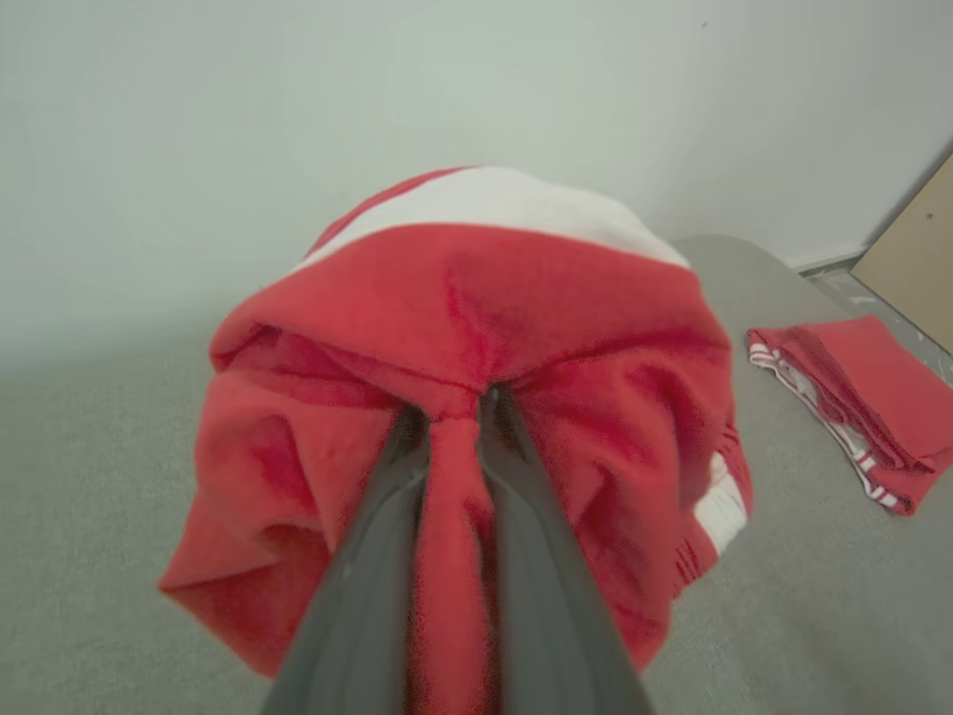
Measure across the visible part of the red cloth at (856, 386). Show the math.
Real size ≈ 16.5 cm
Opposite edges: (794, 326), (943, 470)
Size in pixels = √((943 - 794)² + (470 - 326)²) = 207 px
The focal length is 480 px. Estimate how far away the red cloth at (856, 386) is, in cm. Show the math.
Depth = focal length · real size / size in pixels = 480 · 16.5 / 207 = 38.3 cm
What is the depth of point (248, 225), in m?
0.467
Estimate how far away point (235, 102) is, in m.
0.386
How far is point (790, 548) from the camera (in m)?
0.331
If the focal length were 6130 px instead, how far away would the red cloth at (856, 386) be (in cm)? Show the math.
Depth = focal length · real size / size in pixels = 6130 · 16.5 / 207 = 488.6 cm
